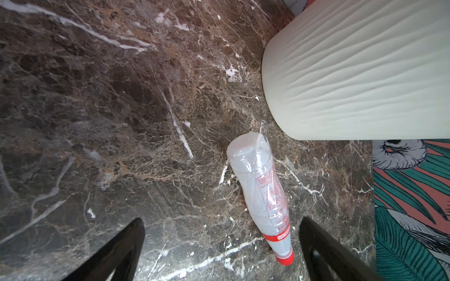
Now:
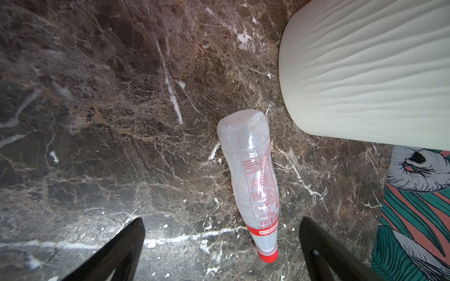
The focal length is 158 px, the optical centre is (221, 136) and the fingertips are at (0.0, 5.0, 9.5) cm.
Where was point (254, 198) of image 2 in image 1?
[270, 207]
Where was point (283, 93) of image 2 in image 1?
[271, 110]
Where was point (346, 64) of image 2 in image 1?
[319, 85]
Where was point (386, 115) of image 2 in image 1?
[360, 120]
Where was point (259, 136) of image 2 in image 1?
[266, 153]
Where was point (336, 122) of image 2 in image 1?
[320, 129]
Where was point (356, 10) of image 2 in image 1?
[320, 42]
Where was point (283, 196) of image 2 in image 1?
[288, 201]
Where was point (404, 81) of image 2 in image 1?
[371, 94]
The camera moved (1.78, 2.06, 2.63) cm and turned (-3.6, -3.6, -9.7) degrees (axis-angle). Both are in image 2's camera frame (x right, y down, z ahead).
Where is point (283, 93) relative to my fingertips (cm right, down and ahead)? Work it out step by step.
Same point in image 1: (271, 110)
Lens distortion: small
With the camera's turn undone = (271, 110) rotated by (3.6, 3.6, 9.7) degrees = (287, 109)
Disparity in y = 109 - 93 = 16 px
Pixels from centre = 109 - 136 = -27 px
Depth = (focal length * move down - pixels from centre * move ahead) / disparity = (158 * 2.06 - (-27) * 2.63) / 16 = (325.48 - (-71.01)) / 16 = 396.49 / 16 = 24.8 cm
Right of the camera: about 9.8 cm
Down from the camera: about -6.3 cm
Offset = (right, down, depth) - fingertips = (9.8, -6.3, 24.8) - (0.0, 5.0, 9.5) = (9.8, -11.3, 15.3) cm
Would the fingertips close on that exact spot? no
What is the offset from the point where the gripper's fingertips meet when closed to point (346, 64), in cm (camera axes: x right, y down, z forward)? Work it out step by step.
Same point in image 1: (319, 85)
Lens distortion: small
With the camera's turn undone = (319, 85) rotated by (3.6, 3.6, 9.7) degrees = (344, 91)
Disparity in y = 91 - 64 = 27 px
Pixels from centre = 91 - 136 = -45 px
Depth = (focal length * move down - pixels from centre * move ahead) / disparity = (158 * 2.06 - (-45) * 2.63) / 27 = (325.48 - (-118.35)) / 27 = 443.83 / 27 = 16.4 cm
Right of the camera: about 13.0 cm
Down from the camera: about -7.0 cm
Offset = (right, down, depth) - fingertips = (13.0, -7.0, 16.4) - (0.0, 5.0, 9.5) = (13.0, -12.0, 6.9) cm
Would the fingertips close on that exact spot? no
